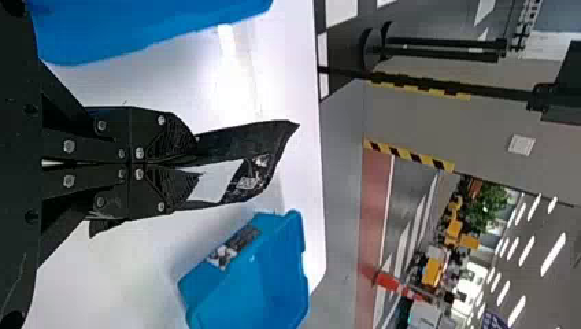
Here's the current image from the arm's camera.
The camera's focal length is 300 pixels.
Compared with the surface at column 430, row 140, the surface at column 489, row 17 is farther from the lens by 416 centimetres.
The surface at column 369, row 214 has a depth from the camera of 366 centimetres.
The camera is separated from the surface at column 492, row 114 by 202 centimetres.
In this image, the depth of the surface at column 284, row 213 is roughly 61 centimetres.
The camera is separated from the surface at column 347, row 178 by 277 centimetres.
